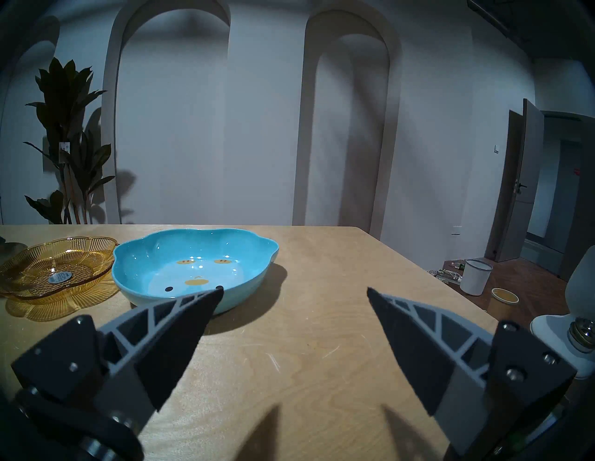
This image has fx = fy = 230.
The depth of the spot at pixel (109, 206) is 1.4 m.
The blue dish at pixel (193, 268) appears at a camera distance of 0.4 m.
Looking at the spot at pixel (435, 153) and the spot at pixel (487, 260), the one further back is the spot at pixel (487, 260).
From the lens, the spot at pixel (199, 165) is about 1.6 m away.
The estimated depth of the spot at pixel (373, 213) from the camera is 2.0 m.
